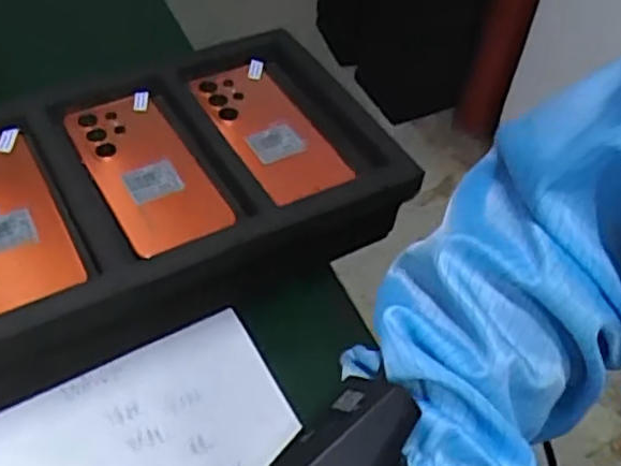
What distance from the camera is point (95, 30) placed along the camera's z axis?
100.2 cm

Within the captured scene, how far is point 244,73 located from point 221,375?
26.0 cm

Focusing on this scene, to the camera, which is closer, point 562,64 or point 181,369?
point 181,369

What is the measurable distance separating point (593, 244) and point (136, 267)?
0.962 ft

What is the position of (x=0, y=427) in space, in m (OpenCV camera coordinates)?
(-0.209, 0.131, 0.472)

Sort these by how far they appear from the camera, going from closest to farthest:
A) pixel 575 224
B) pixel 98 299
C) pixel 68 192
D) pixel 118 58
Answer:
pixel 575 224 < pixel 98 299 < pixel 68 192 < pixel 118 58

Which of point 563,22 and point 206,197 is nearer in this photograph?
point 206,197

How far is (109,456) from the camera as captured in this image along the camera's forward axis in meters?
0.47

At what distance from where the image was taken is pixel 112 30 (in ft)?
3.25

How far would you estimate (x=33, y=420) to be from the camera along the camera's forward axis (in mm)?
478

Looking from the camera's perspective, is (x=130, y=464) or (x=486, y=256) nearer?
(x=486, y=256)

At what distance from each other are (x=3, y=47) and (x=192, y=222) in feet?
2.39

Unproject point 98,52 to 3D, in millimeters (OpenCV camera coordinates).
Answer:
(-313, -266, 1039)

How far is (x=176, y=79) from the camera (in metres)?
0.59

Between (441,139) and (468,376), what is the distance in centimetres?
155.8

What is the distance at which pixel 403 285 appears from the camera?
1.060 ft

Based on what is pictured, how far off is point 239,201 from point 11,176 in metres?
0.17

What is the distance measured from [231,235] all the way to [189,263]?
0.113ft

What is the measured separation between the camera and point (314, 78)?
24.04 inches

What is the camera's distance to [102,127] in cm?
56.4

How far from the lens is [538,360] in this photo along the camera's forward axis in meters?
0.29

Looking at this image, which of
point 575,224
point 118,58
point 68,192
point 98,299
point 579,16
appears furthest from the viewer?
point 579,16

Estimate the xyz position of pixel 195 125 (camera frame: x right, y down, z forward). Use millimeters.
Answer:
(-92, -86, 567)
